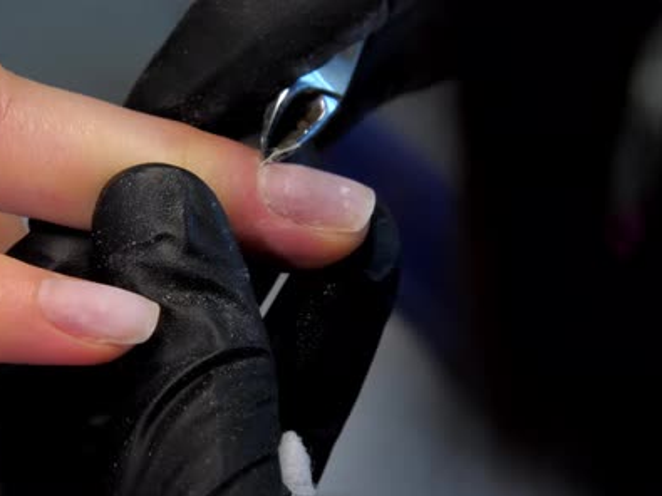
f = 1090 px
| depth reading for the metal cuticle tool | 12 centimeters |
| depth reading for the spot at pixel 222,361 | 10 centimeters |
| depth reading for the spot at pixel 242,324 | 11 centimeters |
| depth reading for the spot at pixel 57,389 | 11 centimeters |
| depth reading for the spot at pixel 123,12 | 16 centimeters |
